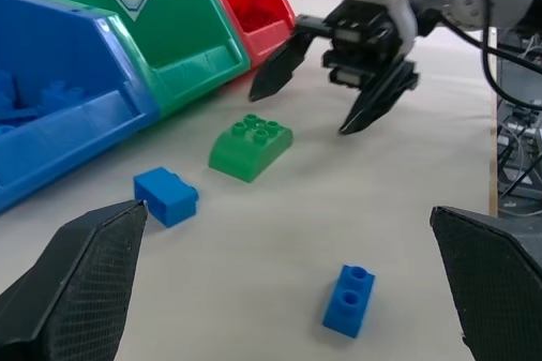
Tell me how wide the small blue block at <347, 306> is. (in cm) 1.5 centimeters.
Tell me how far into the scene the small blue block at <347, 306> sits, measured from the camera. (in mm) 170 millimeters.
